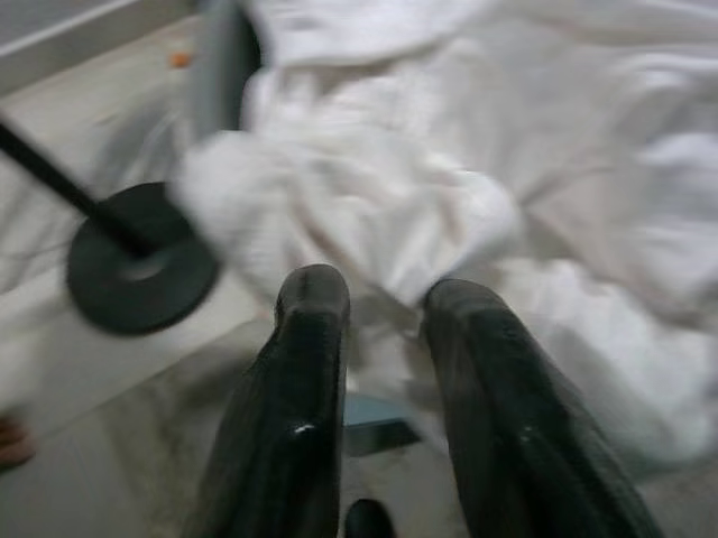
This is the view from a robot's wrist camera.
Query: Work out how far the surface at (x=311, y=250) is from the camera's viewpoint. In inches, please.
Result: It's 4.5 in away.
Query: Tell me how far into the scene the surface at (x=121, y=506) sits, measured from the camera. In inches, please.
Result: About 29.6 in from the camera.
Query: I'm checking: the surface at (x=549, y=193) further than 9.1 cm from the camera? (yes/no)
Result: yes
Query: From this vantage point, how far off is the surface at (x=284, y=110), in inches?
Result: It's roughly 7.8 in from the lens.
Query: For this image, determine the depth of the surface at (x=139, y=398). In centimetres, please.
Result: It's roughly 80.4 cm from the lens.
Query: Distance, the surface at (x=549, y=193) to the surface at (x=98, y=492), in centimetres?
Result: Close to 90.4 cm.
